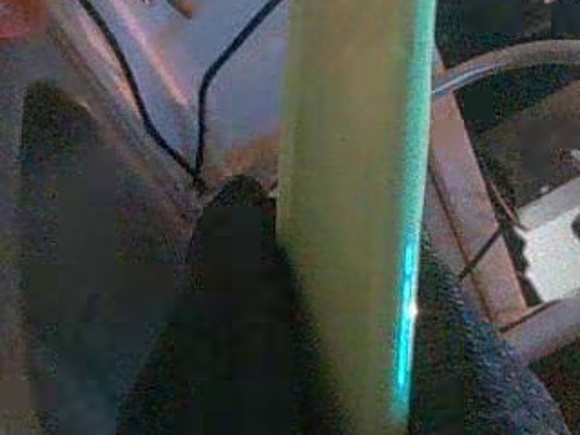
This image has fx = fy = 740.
The spot at pixel (109, 104) — depth?
(a) 246 millimetres
(b) 938 millimetres
(c) 480 millimetres
(d) 1833 millimetres
-> (c)
Tell me how far into the scene the spot at pixel (106, 73) sits, measured from the camera.
(a) 518 millimetres
(b) 270 millimetres
-> (a)
Any idea how far the spot at pixel (106, 73) is from the spot at pixel (176, 385)?
(a) 486 millimetres
(b) 249 millimetres
-> (a)
Which of the spot at pixel (309, 142) or the spot at pixel (261, 147) is the shorter distance from the camera?
(a) the spot at pixel (309, 142)
(b) the spot at pixel (261, 147)
-> (a)
Looking at this photo, what's the depth of the spot at pixel (176, 385)?
(a) 63 millimetres
(b) 34 millimetres
-> (a)
